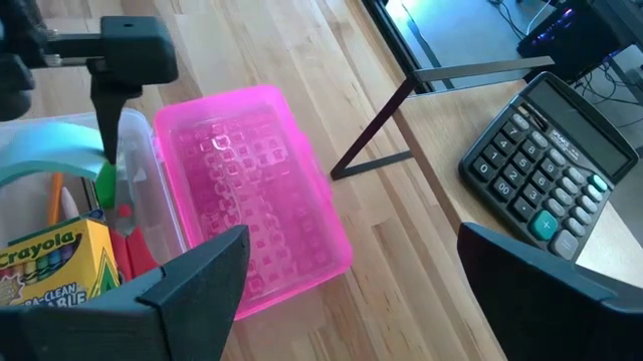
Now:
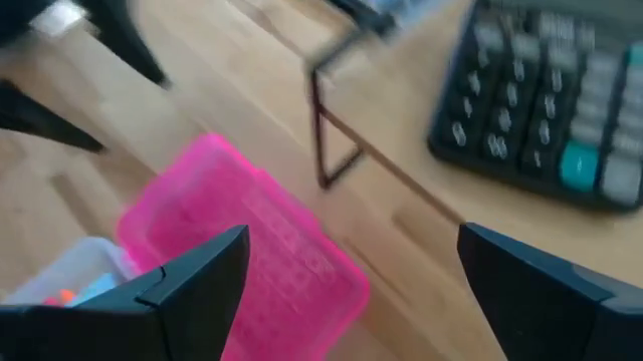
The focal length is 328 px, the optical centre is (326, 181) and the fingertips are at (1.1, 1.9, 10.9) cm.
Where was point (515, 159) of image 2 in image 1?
[509, 203]
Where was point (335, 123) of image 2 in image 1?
[398, 124]
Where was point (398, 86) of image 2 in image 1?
[449, 121]
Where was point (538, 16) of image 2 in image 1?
[550, 128]
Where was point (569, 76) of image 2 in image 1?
[557, 171]
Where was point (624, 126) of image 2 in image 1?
[578, 216]
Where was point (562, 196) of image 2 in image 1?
[528, 239]
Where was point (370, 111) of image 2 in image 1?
[426, 127]
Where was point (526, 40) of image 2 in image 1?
[541, 136]
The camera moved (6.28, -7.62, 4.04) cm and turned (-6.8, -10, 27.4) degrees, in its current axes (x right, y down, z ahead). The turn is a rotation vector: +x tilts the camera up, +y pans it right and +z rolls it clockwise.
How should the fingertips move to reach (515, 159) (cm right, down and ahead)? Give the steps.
In image 1: (509, 203)
Lens distortion: small
Without the rotation = (509, 203) rotated by (6.8, 10, -27.4) degrees = (573, 52)
Shift in y = 52 - 159 = -107 px
Pixels from centre = 52 - 181 = -129 px
Depth = (focal length * move down - pixels from centre * move ahead) / shift = (328 * (-7.62) - (-129) * 4.04) / (-107) = (-2499.36 - (-521.16)) / (-107) = -1978.2 / (-107) = 18.5 cm
Right of the camera = (x - centre x) * depth / focal length = (515 - 326) * 18.5 / 328 = 10.7 cm
Down from the camera = (y - centre y) * depth / focal length = (159 - 181) * 18.5 / 328 = -1.2 cm
From the fingertips = (right, down, depth) - fingertips = (10.7, -1.2, 18.5) - (1.1, 1.9, 10.9) = (9.6, -3.1, 7.6) cm
Between the fingers? no
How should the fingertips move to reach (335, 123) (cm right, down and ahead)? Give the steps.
In image 1: (398, 124)
Lens distortion: small
Without the rotation = (398, 124) rotated by (6.8, 10, -27.4) degrees = (415, 37)
Shift in y = 37 - 123 = -86 px
Pixels from centre = 37 - 181 = -144 px
Depth = (focal length * move down - pixels from centre * move ahead) / shift = (328 * (-7.62) - (-144) * 4.04) / (-86) = (-2499.36 - (-581.76)) / (-86) = -1917.6 / (-86) = 22.3 cm
Right of the camera = (x - centre x) * depth / focal length = (335 - 326) * 22.3 / 328 = 0.6 cm
Down from the camera = (y - centre y) * depth / focal length = (123 - 181) * 22.3 / 328 = -3.9 cm
From the fingertips = (right, down, depth) - fingertips = (0.6, -3.9, 22.3) - (1.1, 1.9, 10.9) = (-0.5, -5.8, 11.4) cm
Between the fingers? no
